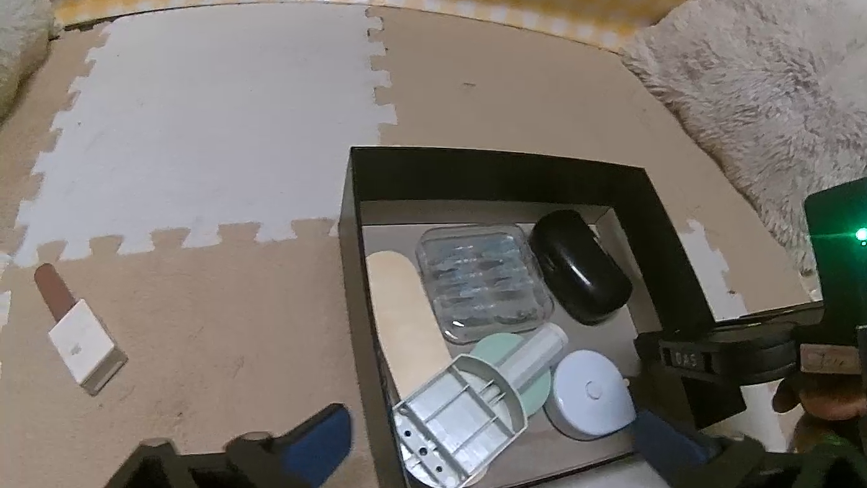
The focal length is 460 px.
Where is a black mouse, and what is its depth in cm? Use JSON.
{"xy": [580, 274], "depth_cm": 28.9}
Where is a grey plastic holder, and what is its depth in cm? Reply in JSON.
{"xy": [459, 426], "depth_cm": 21.4}
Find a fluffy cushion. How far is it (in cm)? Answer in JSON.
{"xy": [807, 66], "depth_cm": 35.4}
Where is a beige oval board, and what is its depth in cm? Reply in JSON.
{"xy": [400, 308], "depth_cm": 24.7}
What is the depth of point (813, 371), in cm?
15.7
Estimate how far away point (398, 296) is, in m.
0.249
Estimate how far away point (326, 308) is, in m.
0.250
